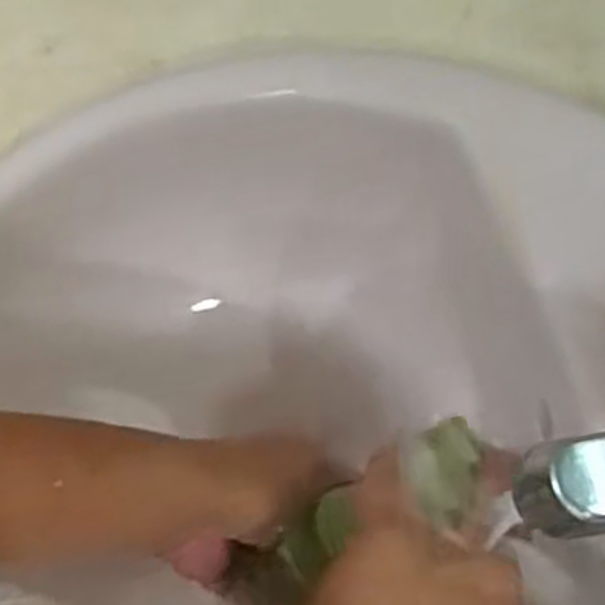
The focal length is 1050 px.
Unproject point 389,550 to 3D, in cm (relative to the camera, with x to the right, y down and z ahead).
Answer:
(3.1, 8.9, 39.0)

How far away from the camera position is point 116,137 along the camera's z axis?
481 millimetres

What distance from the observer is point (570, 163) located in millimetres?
465

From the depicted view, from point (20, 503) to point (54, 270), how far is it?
0.510ft

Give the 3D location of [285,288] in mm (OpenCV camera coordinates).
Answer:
(-9, -7, 552)

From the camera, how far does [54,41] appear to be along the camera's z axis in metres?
0.515

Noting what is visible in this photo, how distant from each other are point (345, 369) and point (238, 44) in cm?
17.8

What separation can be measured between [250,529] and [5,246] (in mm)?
173

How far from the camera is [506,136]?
1.556 ft

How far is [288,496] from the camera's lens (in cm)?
44.2

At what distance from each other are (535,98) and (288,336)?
178 millimetres

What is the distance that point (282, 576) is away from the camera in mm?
454

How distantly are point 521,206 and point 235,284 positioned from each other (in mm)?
158

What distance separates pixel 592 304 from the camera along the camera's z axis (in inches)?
17.84

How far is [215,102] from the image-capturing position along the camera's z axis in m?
0.486

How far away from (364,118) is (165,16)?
119 mm

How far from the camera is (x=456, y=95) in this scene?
0.483 m

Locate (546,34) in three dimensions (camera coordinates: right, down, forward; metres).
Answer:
(0.122, -0.135, 0.524)
